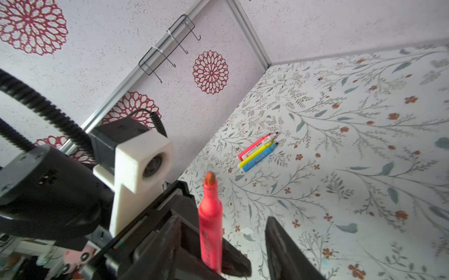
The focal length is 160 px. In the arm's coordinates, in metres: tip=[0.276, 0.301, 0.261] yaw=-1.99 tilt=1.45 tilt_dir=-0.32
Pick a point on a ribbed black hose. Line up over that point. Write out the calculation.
Ribbed black hose: at (41, 104)
Spot straight below the gripper: (221, 225)
Error right in the picture ≈ -0.051 m
Error up in the picture ≈ 0.044 m
Picture right, in the arm's axes = (cos(yaw), sin(yaw)) = (cos(-1.99), sin(-1.99)) = (-0.407, -0.913)
Picture up, in the arm's axes = (-sin(yaw), cos(yaw)) = (0.913, -0.407)
Move = error right * picture right + error up * picture up = -0.051 * (-0.407, -0.913) + 0.044 * (0.913, -0.407) = (0.061, 0.029) m
Goal = tip + move = (0.276, 0.301) + (0.061, 0.029) = (0.337, 0.330) m
Length of the move = sqrt(0.061^2 + 0.029^2) = 0.068 m
Lined up before the move (within 0.02 m)? 0.068 >= 0.02, so no
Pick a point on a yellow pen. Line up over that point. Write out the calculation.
Yellow pen: at (269, 144)
Spot straight below the gripper: (221, 225)
Error right in the picture ≈ -0.009 m (measured in the arm's xy plane; from this camera angle, the point appears right of the landing spot)
Error up in the picture ≈ 0.294 m
Picture right, in the arm's axes = (cos(yaw), sin(yaw)) = (cos(-1.99), sin(-1.99)) = (-0.407, -0.913)
Picture up, in the arm's axes = (-sin(yaw), cos(yaw)) = (0.913, -0.407)
Move = error right * picture right + error up * picture up = -0.009 * (-0.407, -0.913) + 0.294 * (0.913, -0.407) = (0.272, -0.111) m
Goal = tip + move = (0.276, 0.301) + (0.272, -0.111) = (0.548, 0.190) m
Length of the move = sqrt(0.272^2 + (-0.111)^2) = 0.294 m
Lined up before the move (within 0.02 m)? 0.294 >= 0.02, so no
